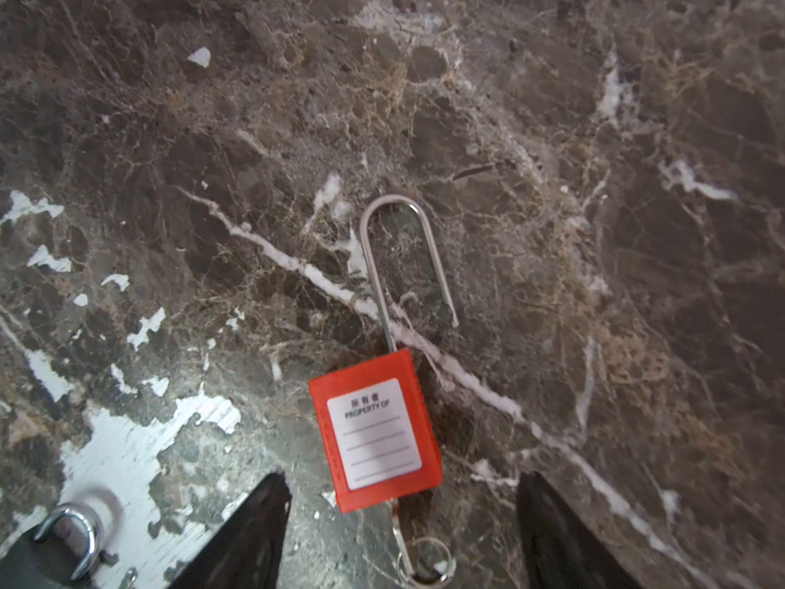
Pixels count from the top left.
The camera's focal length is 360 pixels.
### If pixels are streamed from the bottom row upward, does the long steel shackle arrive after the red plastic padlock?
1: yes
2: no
1

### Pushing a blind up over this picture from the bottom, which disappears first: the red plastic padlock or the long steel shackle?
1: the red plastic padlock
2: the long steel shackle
1

